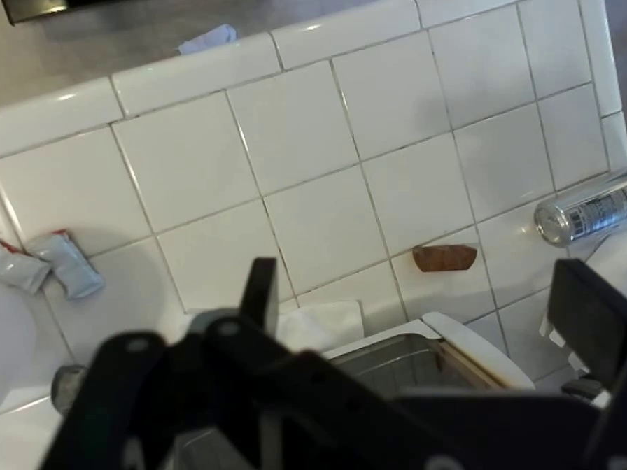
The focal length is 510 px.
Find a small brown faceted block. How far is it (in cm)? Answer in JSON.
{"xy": [445, 257], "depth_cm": 56.4}
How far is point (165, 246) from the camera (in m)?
0.505
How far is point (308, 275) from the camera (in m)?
0.546
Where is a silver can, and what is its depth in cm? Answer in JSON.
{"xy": [607, 201], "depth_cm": 56.6}
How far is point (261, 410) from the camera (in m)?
0.097
